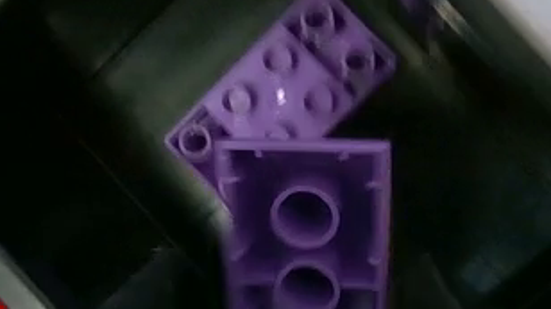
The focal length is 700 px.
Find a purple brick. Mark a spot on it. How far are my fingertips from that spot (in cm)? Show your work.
Where the fingertips would meet: pixel (291, 264), depth ~ 14.9 cm
Purple brick: pixel (308, 240), depth ~ 14.3 cm
Forward = object depth - fingertip depth = 14.3 - 14.9 = -0.6 cm
Right of the fingertips ~ 0.4 cm
Down from the fingertips ~ -0.6 cm
Total distance = sqrt(forward**2 + right**2 + down**2) = sqrt((-0.6)**2 + 0.4**2 + (-0.6)**2) = 0.9 cm
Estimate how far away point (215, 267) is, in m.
0.222
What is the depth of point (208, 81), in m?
0.217
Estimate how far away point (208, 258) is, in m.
0.222
